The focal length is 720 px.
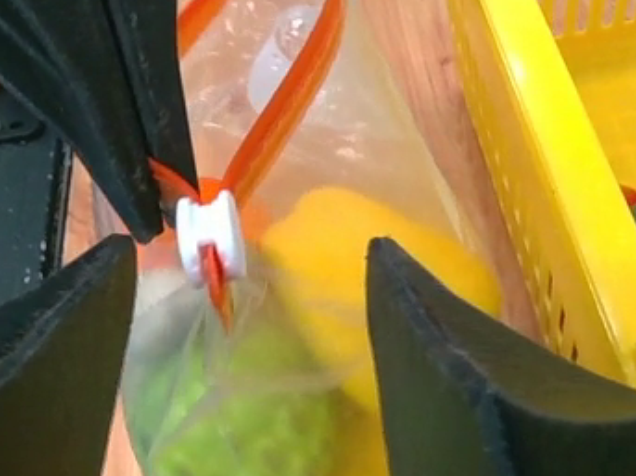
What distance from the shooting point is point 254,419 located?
24.0 cm

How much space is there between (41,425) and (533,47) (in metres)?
0.147

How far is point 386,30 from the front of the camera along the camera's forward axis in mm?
493

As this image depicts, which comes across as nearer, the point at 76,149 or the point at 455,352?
the point at 455,352

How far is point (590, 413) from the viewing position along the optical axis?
0.212ft

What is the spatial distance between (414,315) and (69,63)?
7.5 cm

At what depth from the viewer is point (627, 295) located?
0.152 m

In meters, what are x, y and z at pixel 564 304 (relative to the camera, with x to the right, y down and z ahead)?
(0.092, 0.024, 0.278)

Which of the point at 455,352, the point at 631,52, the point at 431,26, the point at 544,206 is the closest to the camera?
the point at 455,352

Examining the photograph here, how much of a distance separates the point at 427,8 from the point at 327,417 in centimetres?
34.1

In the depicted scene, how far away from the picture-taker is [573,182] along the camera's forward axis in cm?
16.5

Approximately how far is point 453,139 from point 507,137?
0.146m

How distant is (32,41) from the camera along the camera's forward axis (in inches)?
5.43

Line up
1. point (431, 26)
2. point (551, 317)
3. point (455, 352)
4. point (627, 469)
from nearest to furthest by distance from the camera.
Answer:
point (627, 469)
point (455, 352)
point (551, 317)
point (431, 26)

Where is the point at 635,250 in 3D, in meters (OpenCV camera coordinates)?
(0.066, 0.002, 0.156)

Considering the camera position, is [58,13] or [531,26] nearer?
[58,13]

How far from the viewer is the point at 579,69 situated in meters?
0.446

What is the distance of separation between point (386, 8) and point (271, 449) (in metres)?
0.354

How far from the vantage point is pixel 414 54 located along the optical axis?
0.479 metres

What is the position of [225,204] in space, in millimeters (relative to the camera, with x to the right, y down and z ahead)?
(-19, -7, 145)

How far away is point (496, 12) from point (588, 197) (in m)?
0.059

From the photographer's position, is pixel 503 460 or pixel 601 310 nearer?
pixel 503 460

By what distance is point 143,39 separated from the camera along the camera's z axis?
0.425 ft
